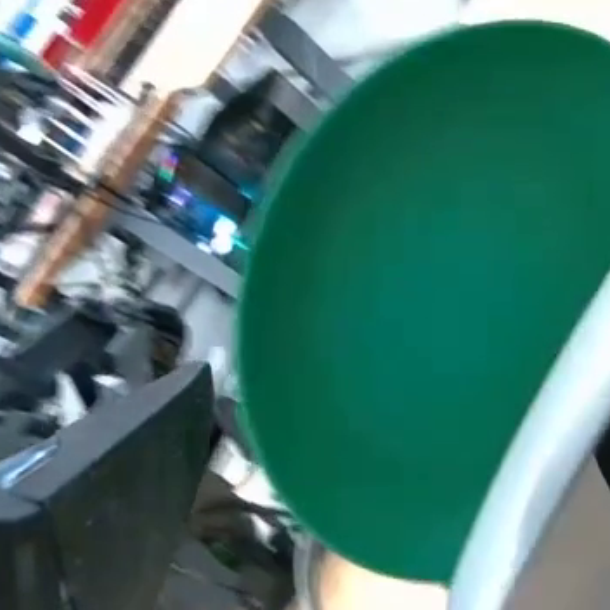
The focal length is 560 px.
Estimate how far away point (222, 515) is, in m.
0.423
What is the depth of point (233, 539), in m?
0.424
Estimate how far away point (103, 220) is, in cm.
170.3
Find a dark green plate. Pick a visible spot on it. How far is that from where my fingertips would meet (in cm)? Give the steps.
Where the fingertips would meet: pixel (401, 392), depth ≈ 10.9 cm
Dark green plate: pixel (465, 191), depth ≈ 22.1 cm
Forward = object depth - fingertip depth = 22.1 - 10.9 = 11.2 cm
Right of the fingertips ≈ 3.6 cm
Down from the fingertips ≈ -6.0 cm
Total distance = √(forward² + right² + down²) = √(11.2² + 3.6² + (-6.0)²) = 13.2 cm
